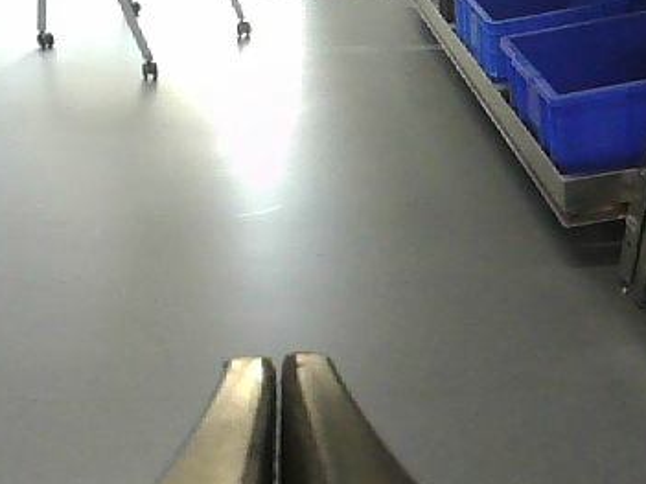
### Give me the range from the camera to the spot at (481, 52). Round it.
218 cm

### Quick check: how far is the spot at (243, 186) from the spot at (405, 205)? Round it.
39 cm

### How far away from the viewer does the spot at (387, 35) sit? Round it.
309 cm

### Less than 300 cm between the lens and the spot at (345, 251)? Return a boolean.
true

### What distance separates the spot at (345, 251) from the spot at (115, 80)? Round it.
122 cm

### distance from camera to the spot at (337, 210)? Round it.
207 cm

